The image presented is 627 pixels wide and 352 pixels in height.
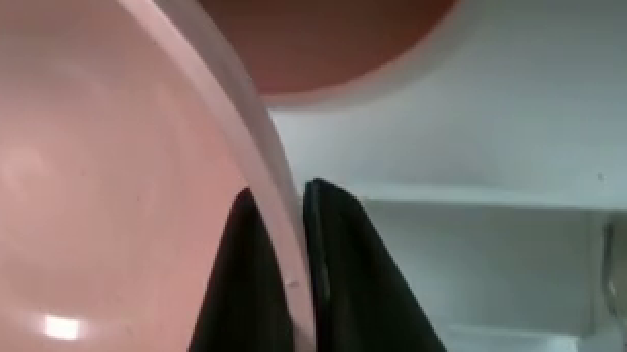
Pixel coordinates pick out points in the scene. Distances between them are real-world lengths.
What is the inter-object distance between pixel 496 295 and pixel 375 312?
1.450 ft

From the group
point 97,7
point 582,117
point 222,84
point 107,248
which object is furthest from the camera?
point 582,117

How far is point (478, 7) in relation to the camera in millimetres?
282

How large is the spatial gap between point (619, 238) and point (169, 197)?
348 mm

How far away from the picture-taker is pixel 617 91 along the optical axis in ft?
0.865

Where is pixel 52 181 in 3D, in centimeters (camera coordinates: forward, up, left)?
(15.6, -0.1, 6.3)

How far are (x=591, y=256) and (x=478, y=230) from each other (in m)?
0.079

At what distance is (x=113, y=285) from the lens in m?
0.158

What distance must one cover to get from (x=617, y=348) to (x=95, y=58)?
398 mm

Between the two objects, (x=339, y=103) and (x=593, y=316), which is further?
(x=593, y=316)

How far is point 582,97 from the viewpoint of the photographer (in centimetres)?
26.5

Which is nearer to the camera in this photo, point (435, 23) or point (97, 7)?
point (97, 7)

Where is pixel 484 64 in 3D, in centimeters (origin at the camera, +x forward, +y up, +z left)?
(27.4, 4.3, -6.6)

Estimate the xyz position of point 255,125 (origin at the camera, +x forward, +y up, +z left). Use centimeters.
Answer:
(8.7, 0.6, 0.8)

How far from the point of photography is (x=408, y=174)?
0.867ft

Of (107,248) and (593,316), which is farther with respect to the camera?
(593,316)

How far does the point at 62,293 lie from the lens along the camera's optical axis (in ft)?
0.527

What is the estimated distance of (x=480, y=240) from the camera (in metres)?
0.518

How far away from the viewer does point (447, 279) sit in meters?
0.516

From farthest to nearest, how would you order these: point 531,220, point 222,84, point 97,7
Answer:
point 531,220, point 97,7, point 222,84

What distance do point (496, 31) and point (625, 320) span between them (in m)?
0.222

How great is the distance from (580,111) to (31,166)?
20.0 cm

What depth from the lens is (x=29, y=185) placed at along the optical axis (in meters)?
0.157
